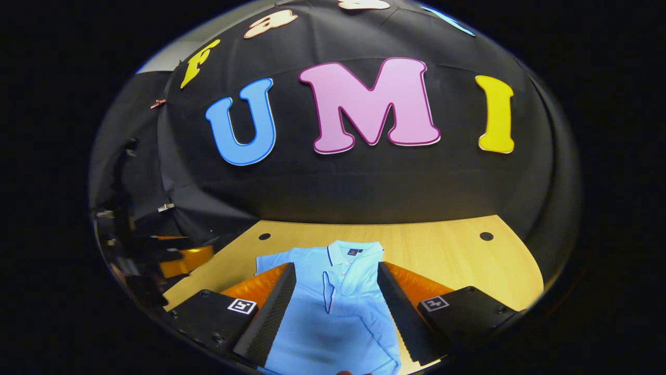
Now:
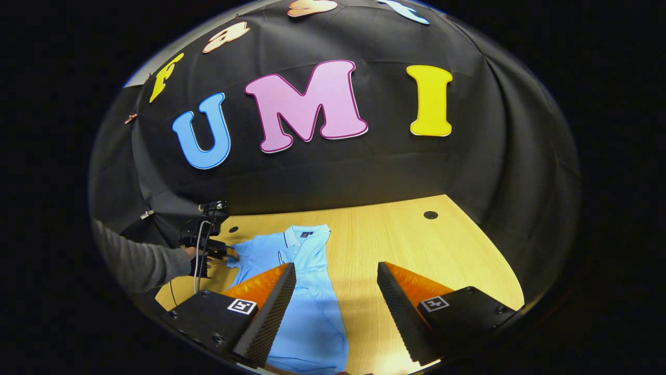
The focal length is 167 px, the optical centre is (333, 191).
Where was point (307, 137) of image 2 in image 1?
[372, 140]
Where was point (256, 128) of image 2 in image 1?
[310, 123]
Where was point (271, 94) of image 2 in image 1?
[332, 84]
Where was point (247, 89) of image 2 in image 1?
[303, 76]
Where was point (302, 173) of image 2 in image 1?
[359, 180]
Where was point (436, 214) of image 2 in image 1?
[491, 236]
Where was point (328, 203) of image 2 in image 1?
[381, 218]
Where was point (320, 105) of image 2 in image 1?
[391, 104]
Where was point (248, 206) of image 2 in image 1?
[285, 211]
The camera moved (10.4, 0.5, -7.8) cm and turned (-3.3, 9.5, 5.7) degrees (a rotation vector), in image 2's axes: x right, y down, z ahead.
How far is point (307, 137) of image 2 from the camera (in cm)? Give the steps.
Same point in image 1: (372, 140)
Lens distortion: too large to triangulate
Estimated depth ≈ 52.8 cm
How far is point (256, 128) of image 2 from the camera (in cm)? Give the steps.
Same point in image 1: (310, 123)
Lens distortion: too large to triangulate
Estimated depth ≈ 50.9 cm
